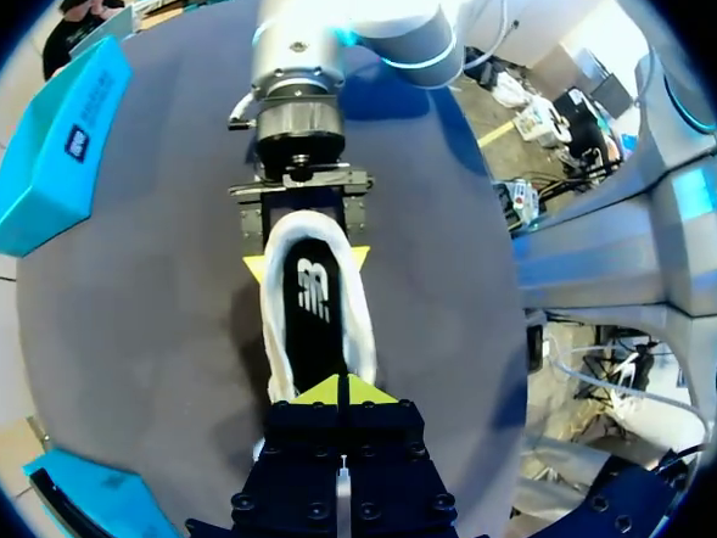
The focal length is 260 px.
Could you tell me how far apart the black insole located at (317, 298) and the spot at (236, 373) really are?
Going straight from the black insole located at (317, 298) to the spot at (236, 373) covers 13.2 cm.
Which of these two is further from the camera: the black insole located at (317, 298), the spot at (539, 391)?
Of the black insole located at (317, 298) and the spot at (539, 391), the more remote from the camera is the spot at (539, 391).
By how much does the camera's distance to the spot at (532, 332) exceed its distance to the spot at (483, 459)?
Along the optical axis, the spot at (532, 332) lies beyond the spot at (483, 459) by 53.9 cm.
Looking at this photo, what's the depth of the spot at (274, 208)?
The spot at (274, 208) has a depth from the camera of 28.3 cm.
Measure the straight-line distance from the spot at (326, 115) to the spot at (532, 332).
The actual distance between the spot at (326, 115) and the spot at (532, 332) is close to 105.0 cm.
